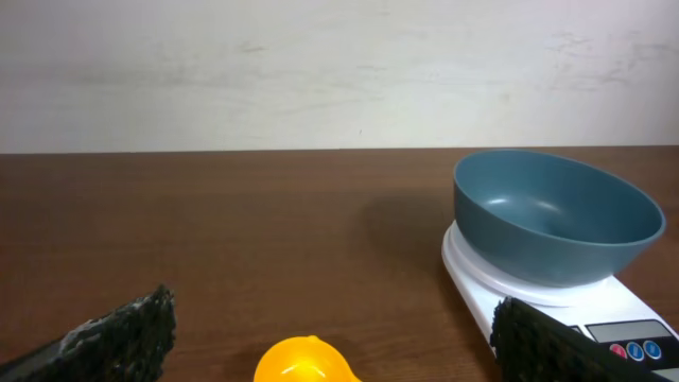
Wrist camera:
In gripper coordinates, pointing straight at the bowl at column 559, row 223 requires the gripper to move down.
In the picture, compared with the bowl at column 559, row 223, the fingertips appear lower.
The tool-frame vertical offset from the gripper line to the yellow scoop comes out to 141mm down.
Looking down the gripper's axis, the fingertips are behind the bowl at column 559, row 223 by 243mm.
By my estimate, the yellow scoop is 242mm from the camera.
